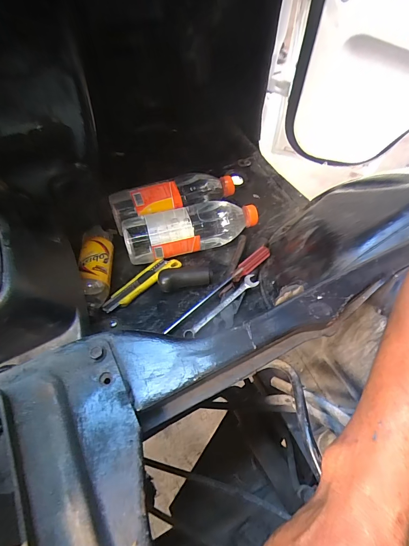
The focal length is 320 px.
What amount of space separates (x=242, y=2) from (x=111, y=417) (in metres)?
0.731

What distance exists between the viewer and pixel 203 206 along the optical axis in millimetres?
589

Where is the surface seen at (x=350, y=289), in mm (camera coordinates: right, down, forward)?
(138, 15, 299)

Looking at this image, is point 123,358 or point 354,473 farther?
point 123,358

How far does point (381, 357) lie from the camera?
248mm

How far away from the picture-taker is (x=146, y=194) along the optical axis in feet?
1.933

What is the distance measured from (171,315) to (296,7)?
2.106ft

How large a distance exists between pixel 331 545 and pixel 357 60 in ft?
2.469

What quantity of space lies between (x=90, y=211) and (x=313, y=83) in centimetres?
53.8

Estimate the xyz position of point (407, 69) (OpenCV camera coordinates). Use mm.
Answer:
(385, -386, 602)

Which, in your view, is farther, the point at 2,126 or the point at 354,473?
the point at 2,126

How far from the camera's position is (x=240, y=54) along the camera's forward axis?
71.8 cm

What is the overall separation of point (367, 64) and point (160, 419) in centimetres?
72.8

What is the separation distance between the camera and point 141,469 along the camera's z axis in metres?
0.219

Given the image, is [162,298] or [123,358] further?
[162,298]

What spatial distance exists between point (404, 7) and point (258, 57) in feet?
0.924

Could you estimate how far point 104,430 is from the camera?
0.232 meters

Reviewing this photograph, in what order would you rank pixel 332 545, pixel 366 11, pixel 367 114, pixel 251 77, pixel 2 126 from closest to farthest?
pixel 332 545 < pixel 2 126 < pixel 366 11 < pixel 367 114 < pixel 251 77

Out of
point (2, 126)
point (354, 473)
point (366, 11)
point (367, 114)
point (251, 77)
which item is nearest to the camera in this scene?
point (354, 473)

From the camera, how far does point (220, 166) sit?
0.738 m

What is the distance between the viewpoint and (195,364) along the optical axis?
0.260 metres

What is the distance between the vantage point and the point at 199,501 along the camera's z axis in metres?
0.486

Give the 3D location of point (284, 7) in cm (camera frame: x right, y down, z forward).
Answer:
(14.4, -47.8, 57.0)
